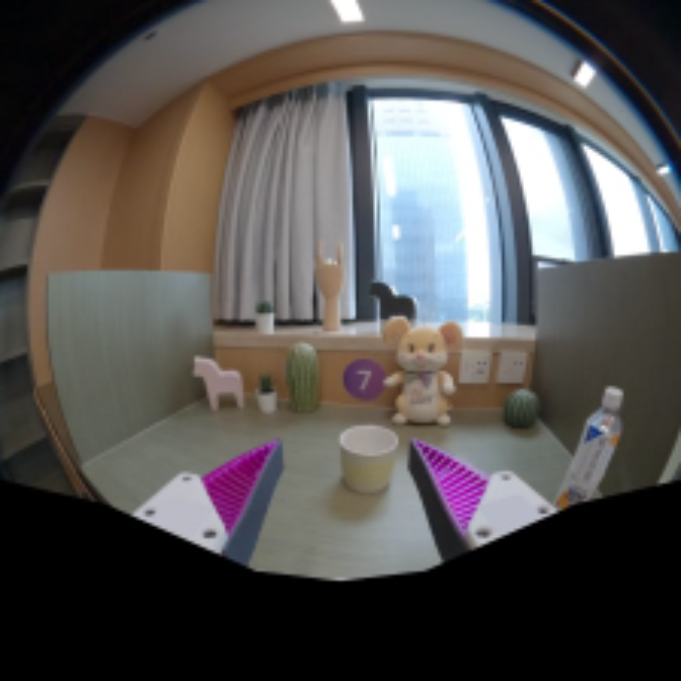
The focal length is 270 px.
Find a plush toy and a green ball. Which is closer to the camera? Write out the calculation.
Plush toy: pixel (421, 354), depth ≈ 56.9 cm
Green ball: pixel (521, 408), depth ≈ 51.1 cm
Compare the depths: 51.1 < 56.9
Closer: green ball
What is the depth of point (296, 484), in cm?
39.8
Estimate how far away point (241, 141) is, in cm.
102.6
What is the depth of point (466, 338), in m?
0.637
